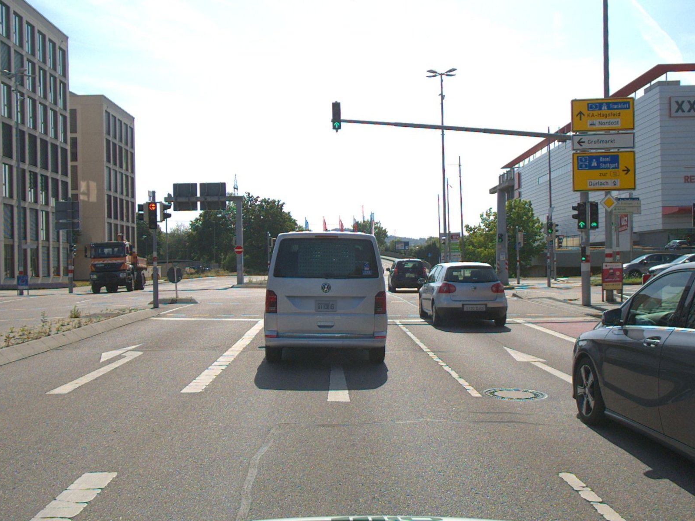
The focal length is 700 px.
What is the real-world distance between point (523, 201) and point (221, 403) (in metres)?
65.4

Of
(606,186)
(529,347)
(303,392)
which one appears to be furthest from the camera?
(606,186)

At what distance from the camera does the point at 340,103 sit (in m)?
22.2

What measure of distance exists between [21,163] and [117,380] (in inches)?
2570

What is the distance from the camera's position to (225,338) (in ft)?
45.2

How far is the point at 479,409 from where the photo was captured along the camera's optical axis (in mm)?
7281

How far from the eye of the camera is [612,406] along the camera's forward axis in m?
6.20

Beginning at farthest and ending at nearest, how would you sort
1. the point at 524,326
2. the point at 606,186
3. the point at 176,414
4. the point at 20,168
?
1. the point at 20,168
2. the point at 606,186
3. the point at 524,326
4. the point at 176,414

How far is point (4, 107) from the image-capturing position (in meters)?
64.3

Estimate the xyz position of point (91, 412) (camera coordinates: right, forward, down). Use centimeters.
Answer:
(-260, 713, 147)

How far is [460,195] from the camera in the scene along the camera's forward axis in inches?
2765

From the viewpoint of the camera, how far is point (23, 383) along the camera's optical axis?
8.77 m

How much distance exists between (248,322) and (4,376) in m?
8.17

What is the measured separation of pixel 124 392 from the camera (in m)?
8.11

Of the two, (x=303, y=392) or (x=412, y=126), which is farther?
(x=412, y=126)

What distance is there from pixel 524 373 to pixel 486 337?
4.50 m

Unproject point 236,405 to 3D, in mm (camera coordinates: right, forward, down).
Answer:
(-1188, 7506, 1481)

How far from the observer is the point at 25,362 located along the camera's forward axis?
10473 mm

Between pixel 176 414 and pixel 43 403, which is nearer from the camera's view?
pixel 176 414

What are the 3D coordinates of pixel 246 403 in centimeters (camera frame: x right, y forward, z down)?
(-108, 751, 146)

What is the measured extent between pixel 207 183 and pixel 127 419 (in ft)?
141

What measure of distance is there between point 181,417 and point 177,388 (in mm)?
1609

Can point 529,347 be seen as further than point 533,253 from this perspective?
No
